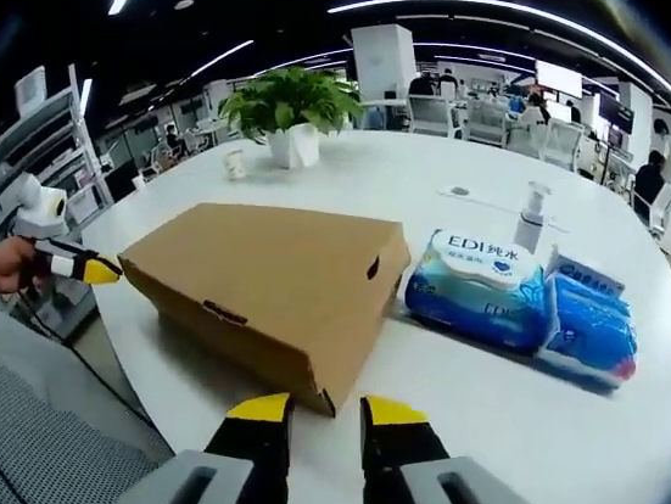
Guess how far the pump bottle at (530, 217) is from the lens. 8.8 in
Of the shoe box at (270, 286) and pixel (173, 370), which has the smaller depth? The shoe box at (270, 286)
am i right that pixel (289, 297) is further from camera than pixel (145, 98) No
If you measured from the camera, would pixel (380, 138) or pixel (372, 360) be closer? Pixel (372, 360)
Depth to pixel (205, 266), please. 7.0 in
What's the camera depth reading for pixel (459, 100)? 89.9 in
